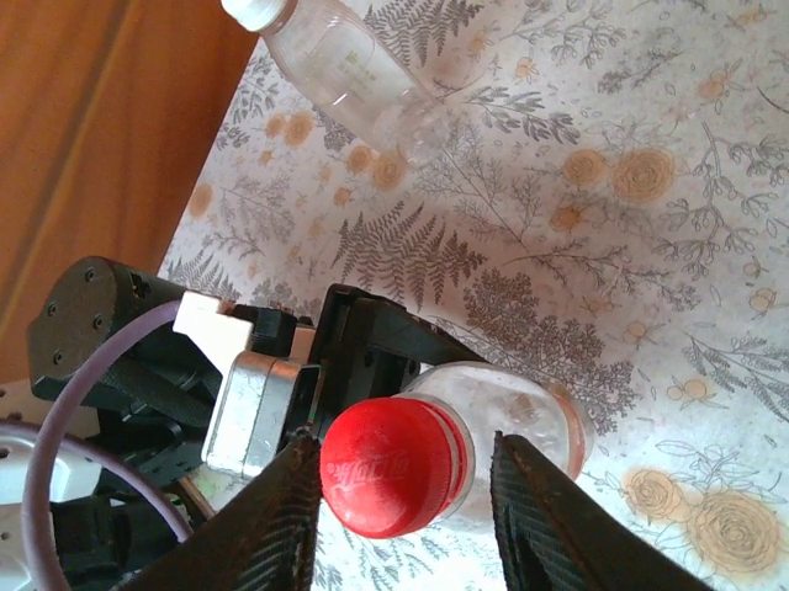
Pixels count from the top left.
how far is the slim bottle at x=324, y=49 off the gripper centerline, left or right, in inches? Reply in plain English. Relative to the jaws, the side-to-side position of the slim bottle at x=324, y=49 is 1.9 in left.
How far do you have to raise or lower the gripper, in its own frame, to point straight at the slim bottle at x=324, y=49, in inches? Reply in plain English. The up/down move of the end effector in its own frame that lines it up with the slim bottle at x=324, y=49 is 3.0 in up.
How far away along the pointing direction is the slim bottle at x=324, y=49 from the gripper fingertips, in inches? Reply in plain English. Along the gripper's pointing direction, the slim bottle at x=324, y=49 lies ahead of the fingertips by 10.6 in.
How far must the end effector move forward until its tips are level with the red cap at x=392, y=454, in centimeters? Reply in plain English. The forward offset of the red cap at x=392, y=454 from the gripper's fingertips along the approach axis is 0.6 cm.
